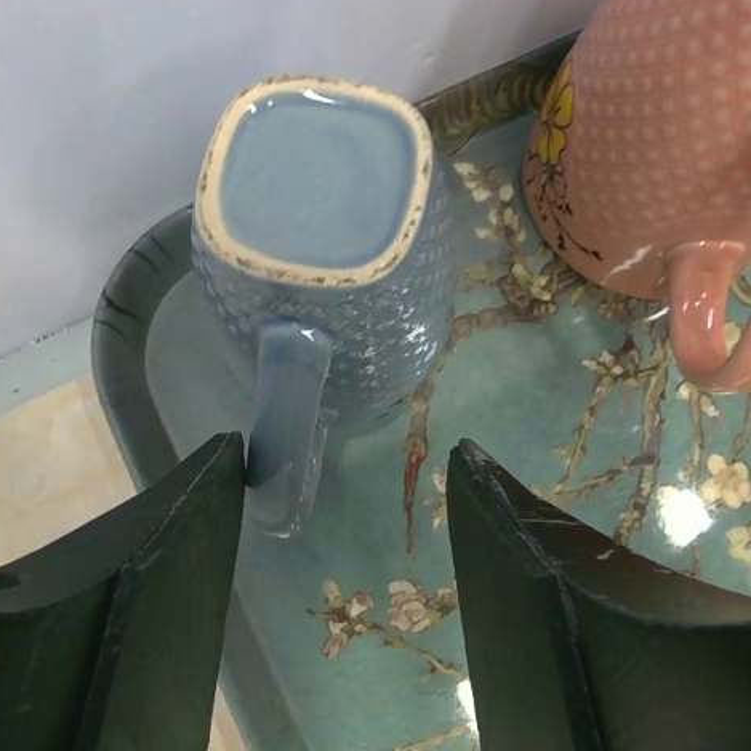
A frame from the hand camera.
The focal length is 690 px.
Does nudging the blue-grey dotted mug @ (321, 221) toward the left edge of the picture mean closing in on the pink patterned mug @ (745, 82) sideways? No.
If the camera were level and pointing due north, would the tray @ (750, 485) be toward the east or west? East.
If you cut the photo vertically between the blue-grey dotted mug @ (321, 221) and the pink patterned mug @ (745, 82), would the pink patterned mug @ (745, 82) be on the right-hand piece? Yes.
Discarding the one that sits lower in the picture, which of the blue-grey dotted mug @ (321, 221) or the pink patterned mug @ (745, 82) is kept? The pink patterned mug.
